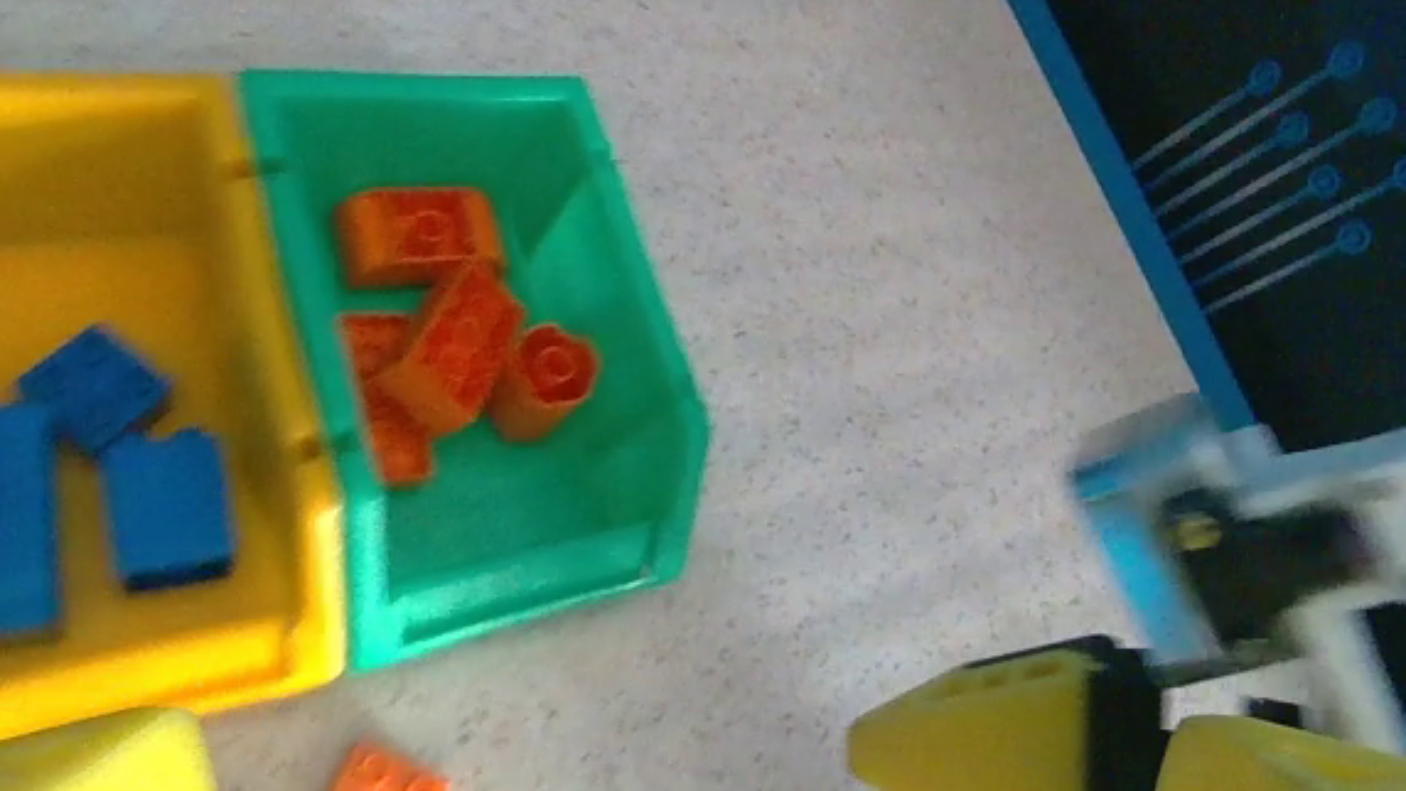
Q1. Switching this landscape shot to portrait by rotating it 90 degrees to the left, is the blue brick @ [92, 381] above or below the orange brick @ [404, 234]?
(A) below (B) above
A1. A

Q2. A hand reaching in from which edge of the photo is less likely to knock the yellow bin @ [55, 205], left or right?
(A) right (B) left
A2. A

Q3. If this photo were printed as a transparency, would the blue brick @ [92, 381] appear on the right or left when viewed face-up?
(A) right (B) left
A3. B

